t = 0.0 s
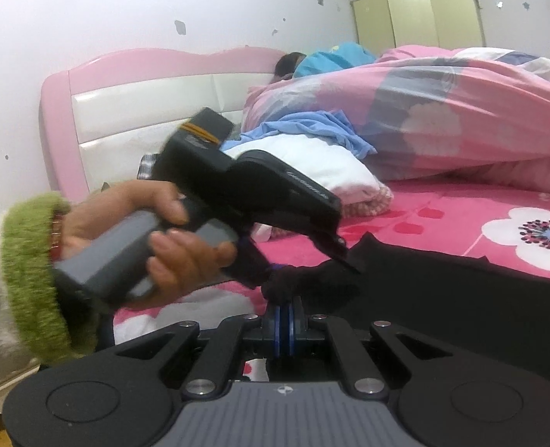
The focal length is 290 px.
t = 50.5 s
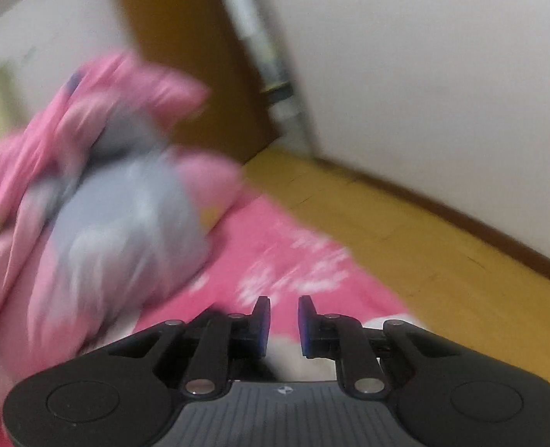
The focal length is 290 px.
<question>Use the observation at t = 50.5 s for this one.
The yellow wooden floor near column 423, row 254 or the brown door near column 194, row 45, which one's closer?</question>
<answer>The yellow wooden floor.</answer>
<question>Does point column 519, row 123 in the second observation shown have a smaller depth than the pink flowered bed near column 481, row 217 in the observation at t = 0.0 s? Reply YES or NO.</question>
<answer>NO.</answer>
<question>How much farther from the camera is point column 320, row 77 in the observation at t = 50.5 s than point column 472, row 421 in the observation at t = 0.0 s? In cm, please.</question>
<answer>137.8 cm.</answer>
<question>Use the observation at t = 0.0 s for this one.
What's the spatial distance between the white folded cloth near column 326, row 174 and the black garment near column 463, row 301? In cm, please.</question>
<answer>28.2 cm.</answer>
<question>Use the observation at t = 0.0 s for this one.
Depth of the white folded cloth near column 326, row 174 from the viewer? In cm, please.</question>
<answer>44.3 cm.</answer>
